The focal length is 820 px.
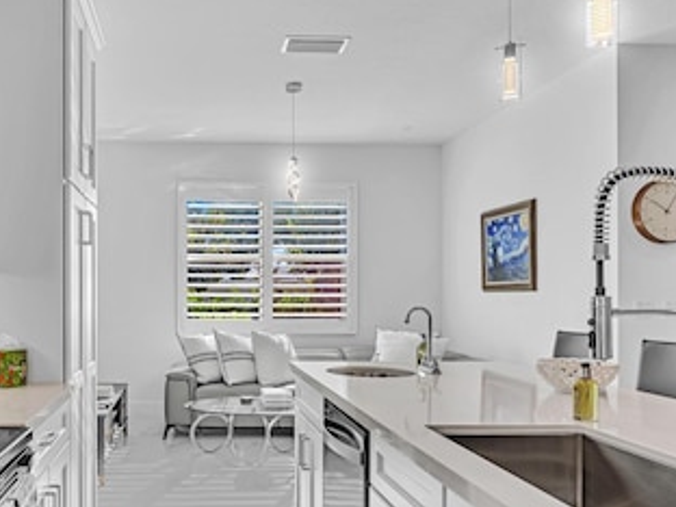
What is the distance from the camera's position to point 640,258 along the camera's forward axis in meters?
5.13

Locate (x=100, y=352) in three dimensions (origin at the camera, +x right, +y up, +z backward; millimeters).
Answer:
(-2157, -894, -7230)

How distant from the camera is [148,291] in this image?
7317mm

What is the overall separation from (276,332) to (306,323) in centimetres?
29

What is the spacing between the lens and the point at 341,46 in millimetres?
4773

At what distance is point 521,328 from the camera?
250 inches

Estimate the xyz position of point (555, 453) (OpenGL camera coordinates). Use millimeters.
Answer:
(499, -471, -2003)

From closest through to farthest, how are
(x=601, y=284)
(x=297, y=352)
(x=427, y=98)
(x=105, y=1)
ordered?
(x=601, y=284)
(x=105, y=1)
(x=427, y=98)
(x=297, y=352)

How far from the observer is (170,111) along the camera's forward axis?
6.25 m

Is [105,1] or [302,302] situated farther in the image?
[302,302]

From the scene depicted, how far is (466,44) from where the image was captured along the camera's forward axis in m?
4.88

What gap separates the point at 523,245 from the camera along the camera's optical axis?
20.6 ft

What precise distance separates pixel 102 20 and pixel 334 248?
396cm

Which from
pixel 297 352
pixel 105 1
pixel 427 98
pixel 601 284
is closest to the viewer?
pixel 601 284

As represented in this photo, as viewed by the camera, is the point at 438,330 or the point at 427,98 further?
the point at 438,330

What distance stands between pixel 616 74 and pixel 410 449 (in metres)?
3.96

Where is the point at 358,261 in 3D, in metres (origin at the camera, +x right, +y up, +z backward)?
(0.17, -0.08, -7.82)

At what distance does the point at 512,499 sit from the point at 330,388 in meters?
1.52

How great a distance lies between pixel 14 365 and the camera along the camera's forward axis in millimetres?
2798

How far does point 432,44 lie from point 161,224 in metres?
3.43

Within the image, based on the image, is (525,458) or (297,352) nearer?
(525,458)

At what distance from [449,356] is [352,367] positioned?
3817 mm

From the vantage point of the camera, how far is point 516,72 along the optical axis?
10.8 ft
